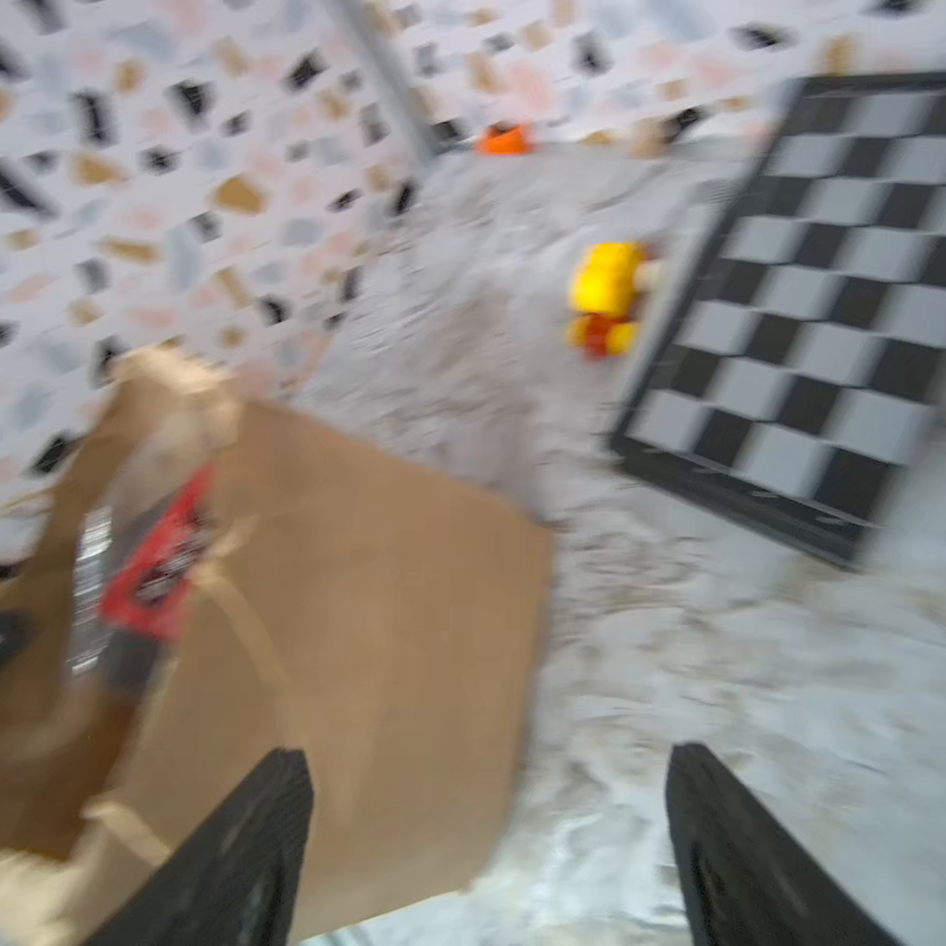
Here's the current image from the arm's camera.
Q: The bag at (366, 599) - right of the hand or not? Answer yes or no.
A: no
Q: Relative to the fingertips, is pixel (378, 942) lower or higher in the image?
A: lower
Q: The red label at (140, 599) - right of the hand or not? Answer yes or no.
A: no
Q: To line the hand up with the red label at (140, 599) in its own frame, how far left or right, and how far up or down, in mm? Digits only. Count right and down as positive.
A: -196, 103
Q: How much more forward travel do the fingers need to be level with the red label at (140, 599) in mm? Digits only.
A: 169
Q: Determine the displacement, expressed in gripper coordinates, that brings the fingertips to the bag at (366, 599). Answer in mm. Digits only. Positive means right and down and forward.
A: -64, 87, 151
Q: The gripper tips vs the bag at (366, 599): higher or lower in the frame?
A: lower
